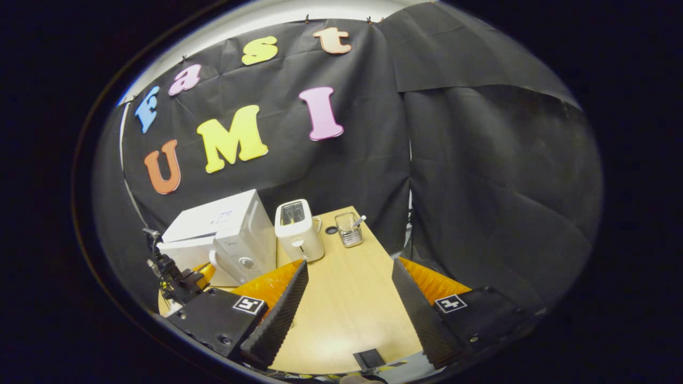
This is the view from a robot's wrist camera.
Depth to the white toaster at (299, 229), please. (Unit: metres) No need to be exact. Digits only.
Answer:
0.47
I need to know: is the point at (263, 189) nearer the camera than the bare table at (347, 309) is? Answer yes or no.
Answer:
no
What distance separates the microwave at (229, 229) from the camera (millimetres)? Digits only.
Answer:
359
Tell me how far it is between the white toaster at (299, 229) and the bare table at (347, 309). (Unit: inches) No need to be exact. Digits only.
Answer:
11
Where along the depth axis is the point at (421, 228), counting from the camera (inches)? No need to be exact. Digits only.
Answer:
41
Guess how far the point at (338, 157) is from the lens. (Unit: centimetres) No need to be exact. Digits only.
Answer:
84
